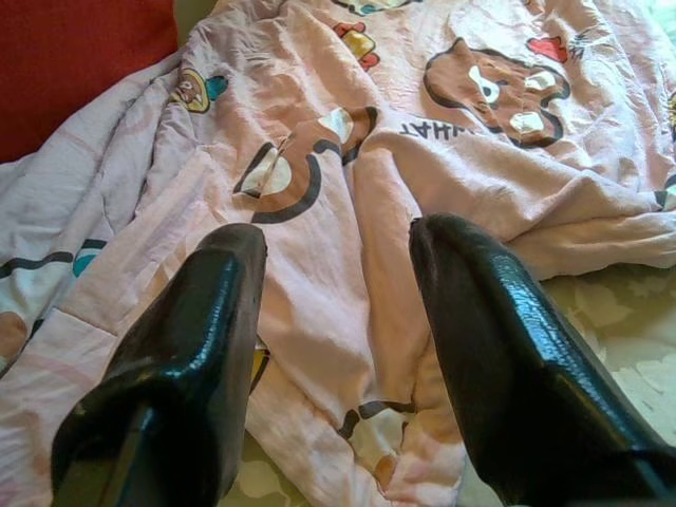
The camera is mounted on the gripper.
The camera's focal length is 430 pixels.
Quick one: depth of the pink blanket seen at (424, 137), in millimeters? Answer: 377 millimeters.
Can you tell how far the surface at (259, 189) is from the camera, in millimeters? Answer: 368 millimeters.
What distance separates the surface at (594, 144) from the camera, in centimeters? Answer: 47.9 centimeters.
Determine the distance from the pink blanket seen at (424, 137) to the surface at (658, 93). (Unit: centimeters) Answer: 37.6 centimeters.
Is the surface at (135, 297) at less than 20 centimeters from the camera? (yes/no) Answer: No.
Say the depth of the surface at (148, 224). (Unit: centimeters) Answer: 41.3 centimeters.
